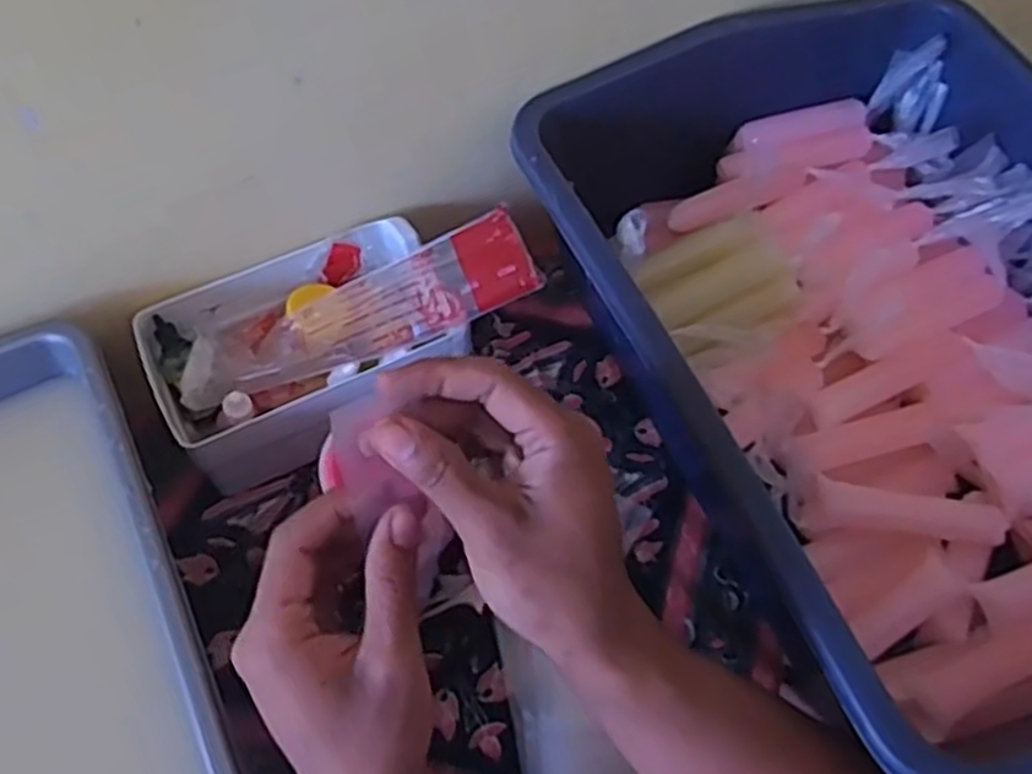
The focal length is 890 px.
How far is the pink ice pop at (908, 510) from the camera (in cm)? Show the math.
Opposite edges: (805, 510), (1008, 528)
Real span ≈ 12.7 cm
Span in the image = √((1008 − 805)² + (528 − 510)²) = 204 px
Depth = focal length × real span / span in the image = 890 × 12.7 / 204 = 55.4 cm
